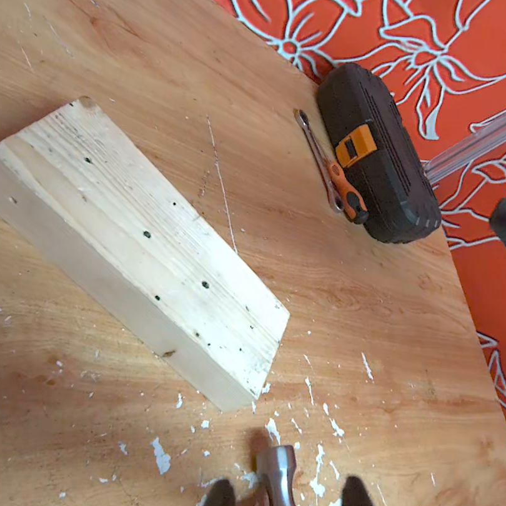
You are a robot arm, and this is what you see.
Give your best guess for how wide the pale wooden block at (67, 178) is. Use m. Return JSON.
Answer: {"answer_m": 0.084}
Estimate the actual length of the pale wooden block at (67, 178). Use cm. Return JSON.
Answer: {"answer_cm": 19.8}
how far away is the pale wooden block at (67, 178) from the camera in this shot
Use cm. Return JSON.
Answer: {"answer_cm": 23.5}
